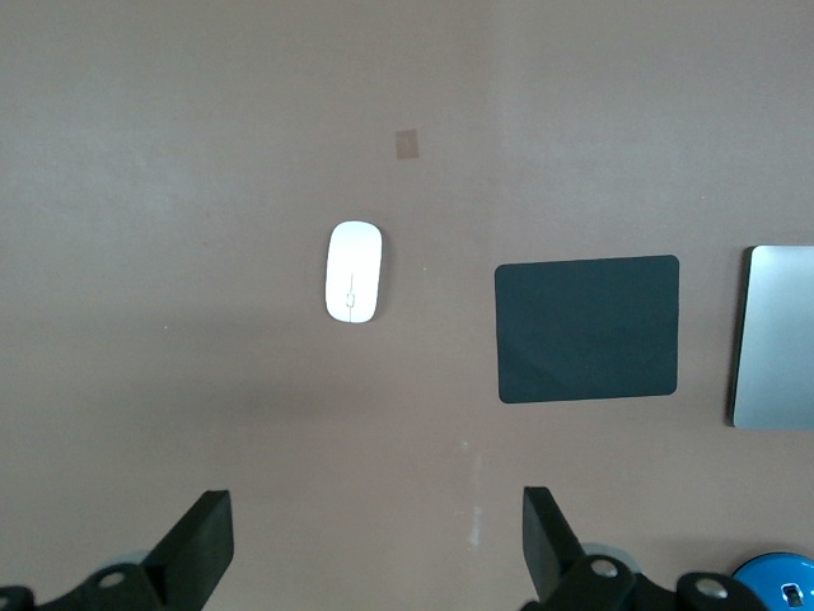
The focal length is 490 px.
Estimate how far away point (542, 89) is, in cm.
51.6
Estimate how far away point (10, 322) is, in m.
0.568
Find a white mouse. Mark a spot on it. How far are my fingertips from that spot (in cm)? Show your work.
Where the fingertips would meet: at (380, 497), depth ~ 16.4 cm
White mouse: at (354, 251), depth ~ 53.7 cm
Ahead = object depth - fingertip depth = 53.7 - 16.4 = 37.3 cm
Right of the fingertips ~ -5.1 cm
Down from the fingertips ~ -12.7 cm
Total distance = sqrt(ahead**2 + right**2 + down**2) = sqrt(37.3**2 + (-5.1)**2 + (-12.7)**2) = 39.7 cm
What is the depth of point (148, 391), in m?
0.578
